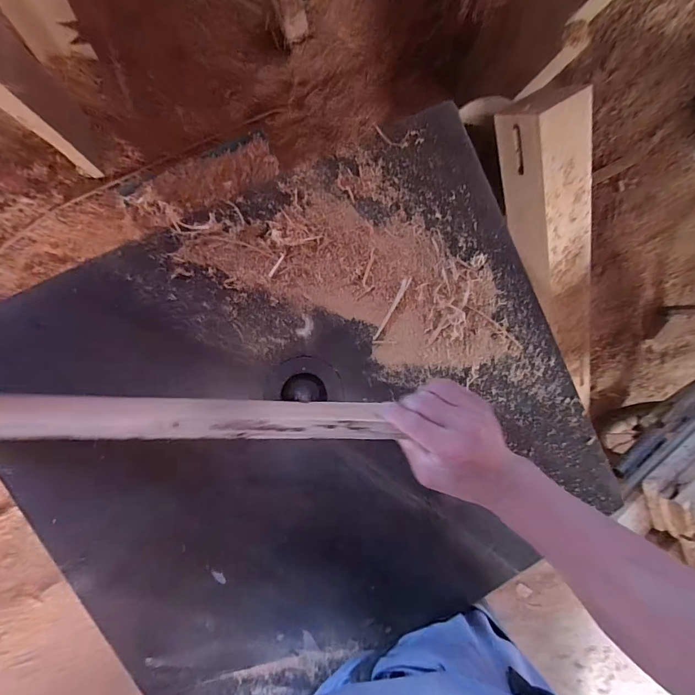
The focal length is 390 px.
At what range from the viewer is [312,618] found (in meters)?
0.466

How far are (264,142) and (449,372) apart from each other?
530 mm

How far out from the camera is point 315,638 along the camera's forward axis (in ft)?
1.535

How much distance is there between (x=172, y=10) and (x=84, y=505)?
130.1cm

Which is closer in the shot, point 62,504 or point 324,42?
point 62,504

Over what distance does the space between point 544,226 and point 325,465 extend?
0.677 m

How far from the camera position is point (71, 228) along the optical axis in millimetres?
1021

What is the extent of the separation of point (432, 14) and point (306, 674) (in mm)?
1447

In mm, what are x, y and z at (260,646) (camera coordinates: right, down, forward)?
(-103, 351, 459)

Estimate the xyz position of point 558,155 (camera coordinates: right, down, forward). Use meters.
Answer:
(0.391, -0.357, 0.725)

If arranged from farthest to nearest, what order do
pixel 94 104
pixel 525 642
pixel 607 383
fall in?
pixel 525 642 > pixel 607 383 > pixel 94 104

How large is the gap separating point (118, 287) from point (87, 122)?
978 millimetres

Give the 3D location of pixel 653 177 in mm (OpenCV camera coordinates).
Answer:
(1052, -586, 1344)

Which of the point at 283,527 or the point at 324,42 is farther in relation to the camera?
the point at 324,42

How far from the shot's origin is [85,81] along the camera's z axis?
100.2 centimetres

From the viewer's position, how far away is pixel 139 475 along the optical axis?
0.427 m

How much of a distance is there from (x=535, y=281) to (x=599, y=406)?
770mm

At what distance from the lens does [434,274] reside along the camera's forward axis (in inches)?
18.30

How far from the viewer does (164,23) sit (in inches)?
42.60

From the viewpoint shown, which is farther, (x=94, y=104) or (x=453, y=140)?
(x=94, y=104)

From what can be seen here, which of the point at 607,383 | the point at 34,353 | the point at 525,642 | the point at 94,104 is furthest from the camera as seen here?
the point at 525,642

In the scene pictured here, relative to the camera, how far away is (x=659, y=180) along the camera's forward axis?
1.346 metres

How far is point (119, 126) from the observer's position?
1.101 meters
